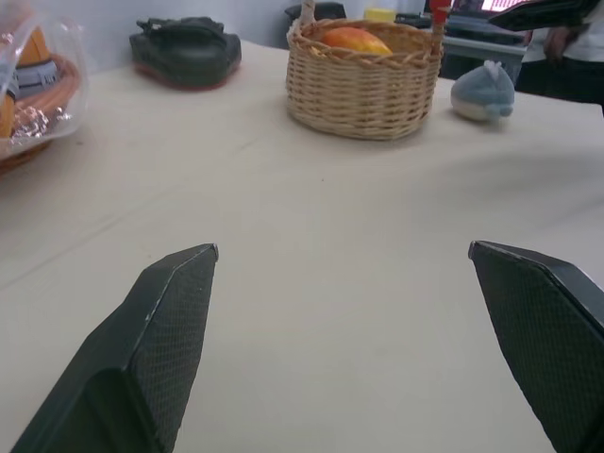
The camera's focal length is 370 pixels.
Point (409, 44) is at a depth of 53.6 cm.
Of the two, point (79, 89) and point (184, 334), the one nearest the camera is point (184, 334).
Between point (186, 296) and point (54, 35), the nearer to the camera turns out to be point (186, 296).
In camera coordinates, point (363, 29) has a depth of 55.8 cm.
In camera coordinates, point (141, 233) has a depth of 29.1 cm.
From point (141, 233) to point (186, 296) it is 23.6 cm.
